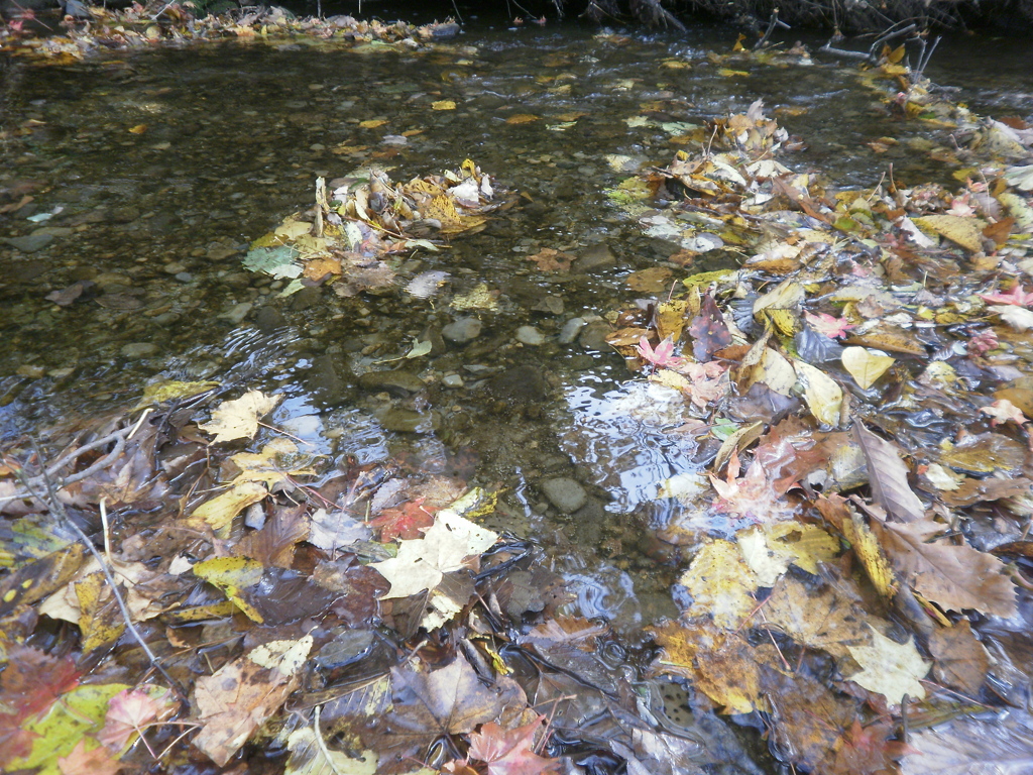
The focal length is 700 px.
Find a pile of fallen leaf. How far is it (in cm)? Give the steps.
Position in the image: (374, 227)
Endpoints: (246, 266), (504, 190)
Span in pixels = sqrt((504 - 246)^2 + (266 - 190)^2) = 269 px
Physical span ≈ 48.0 cm
Distance = focal length * physical span / span in pixels = 700 * 48.0 / 269 = 124.9 cm
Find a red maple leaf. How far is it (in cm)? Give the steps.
Position in the image: (750, 493)
Endpoints: (711, 474), (790, 516)
Span in pixels = sqrt((790 - 711)^2 + (516 - 474)^2) = 89 px
Physical span ≈ 9.7 cm
Distance = focal length * physical span / span in pixels = 700 * 9.7 / 89 = 76.3 cm
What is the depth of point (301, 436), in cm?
85.3
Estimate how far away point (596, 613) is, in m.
0.678
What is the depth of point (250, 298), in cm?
109.2
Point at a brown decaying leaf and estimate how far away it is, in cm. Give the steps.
Position in the image: (947, 568)
Endpoints: (872, 527), (1015, 606)
Span in pixels = sqrt((1015 - 872)^2 + (606 - 527)^2) = 163 px
Physical span ≈ 14.9 cm
Distance = focal length * physical span / span in pixels = 700 * 14.9 / 163 = 64.0 cm
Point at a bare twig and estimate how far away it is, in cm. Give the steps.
Position in the image: (102, 563)
Endpoints: (32, 441), (183, 699)
Span in pixels = sqrt((183 - 32)^2 + (699 - 441)^2) = 299 px
Physical span ≈ 27.6 cm
Distance = focal length * physical span / span in pixels = 700 * 27.6 / 299 = 64.6 cm
